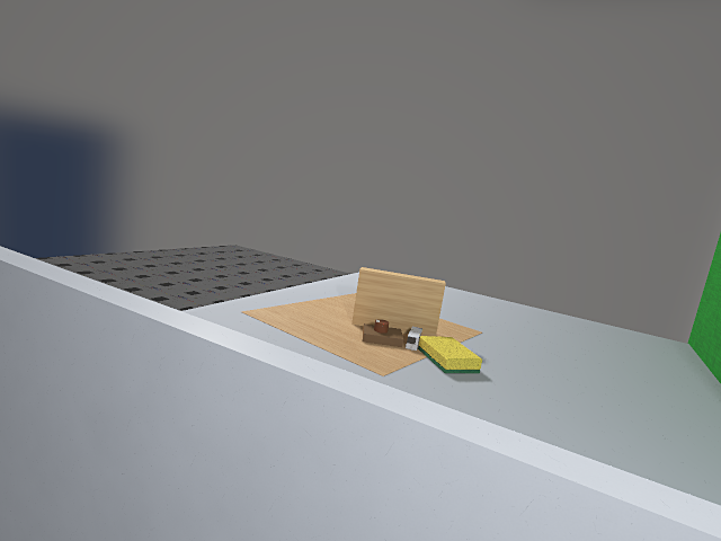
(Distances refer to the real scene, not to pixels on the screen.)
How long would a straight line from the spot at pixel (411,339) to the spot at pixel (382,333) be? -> 5.3 cm.
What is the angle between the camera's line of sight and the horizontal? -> 11°.
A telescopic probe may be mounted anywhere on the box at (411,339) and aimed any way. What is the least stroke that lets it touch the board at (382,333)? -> 0.6 cm.
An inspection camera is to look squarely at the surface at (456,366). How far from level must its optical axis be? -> 1°.
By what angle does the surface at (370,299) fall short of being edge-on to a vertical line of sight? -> 0°.
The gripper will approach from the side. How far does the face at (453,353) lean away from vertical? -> 89°.
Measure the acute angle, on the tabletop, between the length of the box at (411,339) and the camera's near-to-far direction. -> 12°.
